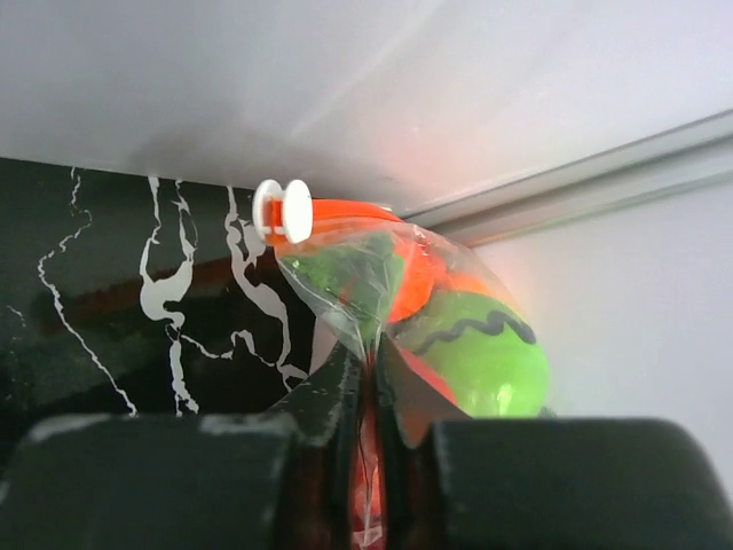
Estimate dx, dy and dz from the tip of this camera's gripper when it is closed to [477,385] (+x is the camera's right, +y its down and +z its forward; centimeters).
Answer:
(4.5, 2.4, 3.3)

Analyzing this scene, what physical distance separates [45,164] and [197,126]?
0.150 ft

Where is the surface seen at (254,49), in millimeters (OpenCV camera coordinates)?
(-28, -55, 107)

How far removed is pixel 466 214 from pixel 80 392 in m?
0.24

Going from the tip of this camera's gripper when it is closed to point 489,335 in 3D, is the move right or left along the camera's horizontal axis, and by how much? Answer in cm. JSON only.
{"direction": "right", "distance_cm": 5.4}

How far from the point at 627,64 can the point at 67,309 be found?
19.5cm

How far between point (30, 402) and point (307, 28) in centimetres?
11.9

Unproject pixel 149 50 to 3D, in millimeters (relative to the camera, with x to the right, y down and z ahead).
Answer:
(-50, -52, 100)

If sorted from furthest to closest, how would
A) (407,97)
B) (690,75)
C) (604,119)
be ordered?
(604,119), (690,75), (407,97)

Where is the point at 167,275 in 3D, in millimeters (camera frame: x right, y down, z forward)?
(-71, -2, 156)

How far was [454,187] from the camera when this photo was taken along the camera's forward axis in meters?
0.27

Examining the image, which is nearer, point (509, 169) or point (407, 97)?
point (407, 97)

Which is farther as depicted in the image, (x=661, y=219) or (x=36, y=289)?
(x=661, y=219)

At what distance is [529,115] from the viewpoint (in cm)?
18.1

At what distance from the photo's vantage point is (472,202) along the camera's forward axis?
0.30m

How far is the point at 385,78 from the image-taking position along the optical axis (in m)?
0.13

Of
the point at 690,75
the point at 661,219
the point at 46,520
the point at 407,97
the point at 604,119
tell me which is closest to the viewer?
the point at 46,520

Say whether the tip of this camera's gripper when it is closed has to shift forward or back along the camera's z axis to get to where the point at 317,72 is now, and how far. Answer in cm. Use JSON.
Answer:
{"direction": "back", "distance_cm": 2.7}

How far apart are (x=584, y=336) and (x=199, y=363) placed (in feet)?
0.75

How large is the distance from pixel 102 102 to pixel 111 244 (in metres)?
0.05

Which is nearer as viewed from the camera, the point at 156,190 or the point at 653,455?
the point at 653,455

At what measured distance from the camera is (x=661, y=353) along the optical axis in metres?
0.26

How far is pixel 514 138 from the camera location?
0.20 meters

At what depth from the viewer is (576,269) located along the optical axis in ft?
0.92

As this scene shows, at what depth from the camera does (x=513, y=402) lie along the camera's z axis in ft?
0.63

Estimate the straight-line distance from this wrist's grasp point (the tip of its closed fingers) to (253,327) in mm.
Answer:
56

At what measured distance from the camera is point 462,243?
1.019 ft
